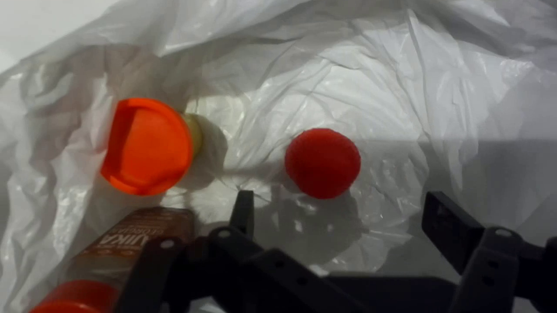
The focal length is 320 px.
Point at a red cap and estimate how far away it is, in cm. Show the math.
Position in the image: (149, 154)
Edges: (139, 194), (162, 102)
Size in the image = √((162 - 139)² + (194 - 102)²) = 95 px
Actual size ≈ 4.9 cm
Depth = focal length · actual size / size in the image = 320 · 4.9 / 95 = 16.5 cm
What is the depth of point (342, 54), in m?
0.201
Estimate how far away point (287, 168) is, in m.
0.196
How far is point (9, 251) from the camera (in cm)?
13.7
